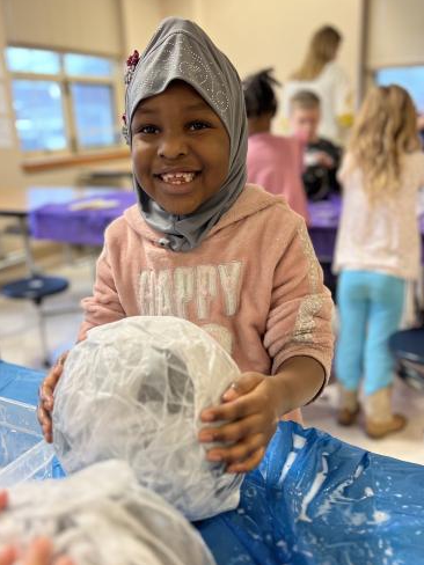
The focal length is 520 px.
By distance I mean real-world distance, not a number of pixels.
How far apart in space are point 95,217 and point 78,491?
96.8 inches

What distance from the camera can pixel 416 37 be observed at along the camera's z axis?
542 cm

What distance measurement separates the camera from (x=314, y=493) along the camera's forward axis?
2.25 ft

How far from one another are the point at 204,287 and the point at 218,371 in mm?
325

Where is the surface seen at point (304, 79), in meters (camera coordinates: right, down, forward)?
(0.64, -1.42, 3.70)

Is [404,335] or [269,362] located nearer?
[269,362]

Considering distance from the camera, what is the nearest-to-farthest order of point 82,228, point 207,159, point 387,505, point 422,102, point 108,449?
point 108,449, point 387,505, point 207,159, point 82,228, point 422,102

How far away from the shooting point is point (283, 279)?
882 millimetres

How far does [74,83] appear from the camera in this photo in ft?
18.0

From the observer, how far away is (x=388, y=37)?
5.51 m

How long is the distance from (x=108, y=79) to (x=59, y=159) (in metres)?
1.30

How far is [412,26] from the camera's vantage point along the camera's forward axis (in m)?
5.40

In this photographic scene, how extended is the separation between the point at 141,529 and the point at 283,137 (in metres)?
1.93

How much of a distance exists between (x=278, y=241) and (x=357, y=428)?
162 centimetres

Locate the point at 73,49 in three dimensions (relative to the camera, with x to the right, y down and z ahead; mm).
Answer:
(-1398, -2353, 5298)

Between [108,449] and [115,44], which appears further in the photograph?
[115,44]

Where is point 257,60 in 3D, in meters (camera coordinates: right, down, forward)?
(0.53, -2.56, 6.11)

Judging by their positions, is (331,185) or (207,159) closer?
(207,159)

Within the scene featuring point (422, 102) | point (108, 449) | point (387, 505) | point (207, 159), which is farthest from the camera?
point (422, 102)

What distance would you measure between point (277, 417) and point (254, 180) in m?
1.55

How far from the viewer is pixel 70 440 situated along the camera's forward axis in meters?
0.60

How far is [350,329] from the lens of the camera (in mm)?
2207

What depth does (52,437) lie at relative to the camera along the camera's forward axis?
0.64m
